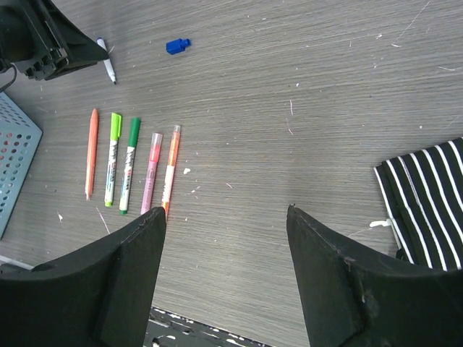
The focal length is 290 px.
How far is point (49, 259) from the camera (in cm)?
50.4
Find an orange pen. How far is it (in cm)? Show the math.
Location: (94, 121)
Edge pixels: (88, 199), (95, 109)
Size in the image = √((95 − 88)² + (199 − 109)²) = 90 px
True size ≈ 14.3 cm
Depth = focal length × true size ÷ size in the image = 290 × 14.3 ÷ 90 = 46.1 cm
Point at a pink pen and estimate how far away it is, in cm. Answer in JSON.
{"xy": [156, 139], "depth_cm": 38.4}
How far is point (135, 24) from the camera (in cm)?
41.8
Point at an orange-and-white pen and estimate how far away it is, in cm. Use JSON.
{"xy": [176, 136], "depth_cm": 37.3}
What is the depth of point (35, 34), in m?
0.32
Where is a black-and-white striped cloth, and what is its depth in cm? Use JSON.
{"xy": [420, 182], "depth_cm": 23.8}
